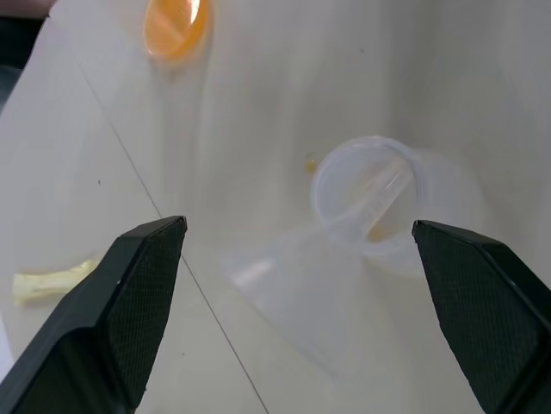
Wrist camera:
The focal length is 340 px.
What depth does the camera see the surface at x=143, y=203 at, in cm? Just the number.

42.5

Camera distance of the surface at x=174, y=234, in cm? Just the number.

9.0

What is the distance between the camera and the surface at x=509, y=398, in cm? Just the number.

6.3

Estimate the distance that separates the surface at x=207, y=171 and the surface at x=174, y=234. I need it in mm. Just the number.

281

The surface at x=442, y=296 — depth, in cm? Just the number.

8.6

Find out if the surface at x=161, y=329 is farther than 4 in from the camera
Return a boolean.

False

